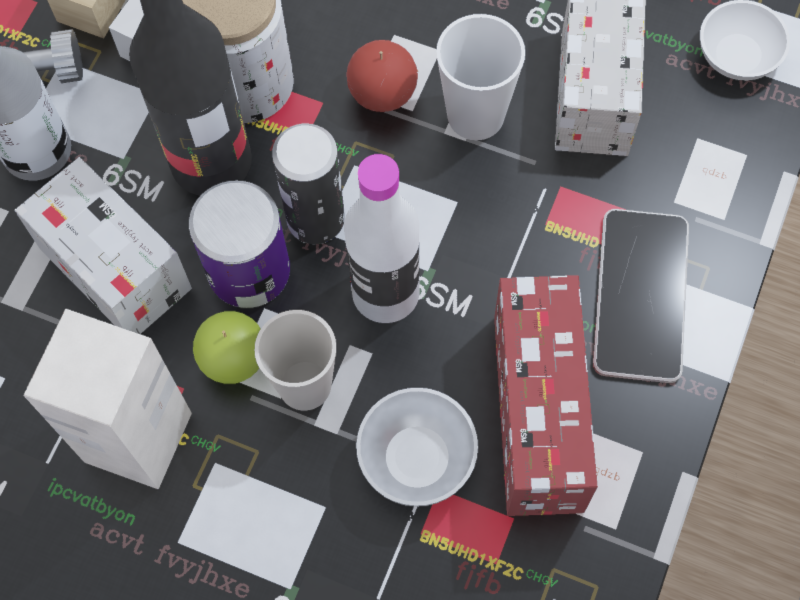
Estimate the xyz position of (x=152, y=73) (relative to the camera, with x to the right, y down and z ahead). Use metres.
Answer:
(-0.193, -0.177, 1.047)

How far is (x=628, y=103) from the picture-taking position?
1166 mm

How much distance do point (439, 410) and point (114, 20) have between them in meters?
0.474

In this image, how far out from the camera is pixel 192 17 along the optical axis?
40.56 inches

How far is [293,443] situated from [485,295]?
0.702 ft

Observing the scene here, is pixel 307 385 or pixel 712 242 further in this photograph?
pixel 712 242

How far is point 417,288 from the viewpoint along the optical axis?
1.158 metres

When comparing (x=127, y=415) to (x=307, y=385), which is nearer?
(x=127, y=415)

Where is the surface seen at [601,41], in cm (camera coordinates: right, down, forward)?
(17.9, -22.9, 118.9)

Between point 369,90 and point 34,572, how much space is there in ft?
1.665

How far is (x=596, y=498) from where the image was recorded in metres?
1.120

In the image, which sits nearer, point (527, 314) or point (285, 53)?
point (527, 314)

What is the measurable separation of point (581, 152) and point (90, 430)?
522mm

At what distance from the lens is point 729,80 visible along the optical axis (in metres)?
1.265

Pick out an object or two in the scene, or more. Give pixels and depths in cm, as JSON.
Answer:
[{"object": "bowl", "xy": [417, 446], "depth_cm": 113.4}, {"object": "box", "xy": [105, 247], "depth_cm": 112.1}]

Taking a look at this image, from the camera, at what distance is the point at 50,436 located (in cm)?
114.6

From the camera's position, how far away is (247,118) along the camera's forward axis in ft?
4.074

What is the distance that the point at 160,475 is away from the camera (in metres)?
1.120
